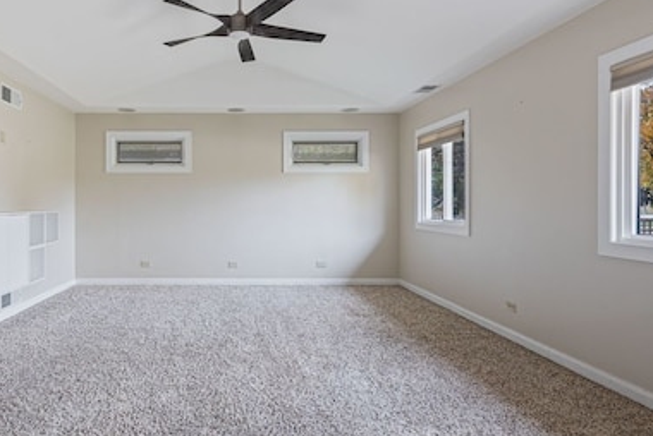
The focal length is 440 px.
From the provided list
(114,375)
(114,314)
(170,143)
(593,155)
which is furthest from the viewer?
(170,143)

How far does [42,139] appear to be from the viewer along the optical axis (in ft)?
14.9

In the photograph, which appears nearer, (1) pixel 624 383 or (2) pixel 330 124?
(1) pixel 624 383

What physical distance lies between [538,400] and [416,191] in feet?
11.1

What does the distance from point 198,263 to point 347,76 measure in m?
3.12

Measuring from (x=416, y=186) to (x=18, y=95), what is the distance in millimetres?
4766

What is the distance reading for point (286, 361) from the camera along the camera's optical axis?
125 inches

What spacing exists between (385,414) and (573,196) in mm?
2015

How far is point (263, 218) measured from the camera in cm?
601

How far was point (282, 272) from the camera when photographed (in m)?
6.08

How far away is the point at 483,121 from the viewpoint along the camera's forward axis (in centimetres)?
442

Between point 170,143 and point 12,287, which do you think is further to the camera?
point 170,143

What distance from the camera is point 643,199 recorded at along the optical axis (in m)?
3.04

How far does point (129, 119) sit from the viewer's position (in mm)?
5569

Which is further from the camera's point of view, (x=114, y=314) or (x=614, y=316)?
(x=114, y=314)

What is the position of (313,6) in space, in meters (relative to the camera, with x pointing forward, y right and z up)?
(3.66, -0.15, 1.78)

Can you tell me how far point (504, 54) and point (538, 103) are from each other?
2.10 ft

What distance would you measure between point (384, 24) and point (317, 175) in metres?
2.62

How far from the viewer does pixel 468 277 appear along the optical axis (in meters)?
4.72

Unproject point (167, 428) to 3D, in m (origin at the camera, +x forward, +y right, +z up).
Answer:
(2.07, -0.80, -1.05)

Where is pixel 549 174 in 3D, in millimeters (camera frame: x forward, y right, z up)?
(3594, 1550, 328)

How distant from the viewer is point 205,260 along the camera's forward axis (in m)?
5.87

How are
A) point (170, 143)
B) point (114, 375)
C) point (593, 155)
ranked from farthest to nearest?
point (170, 143), point (593, 155), point (114, 375)
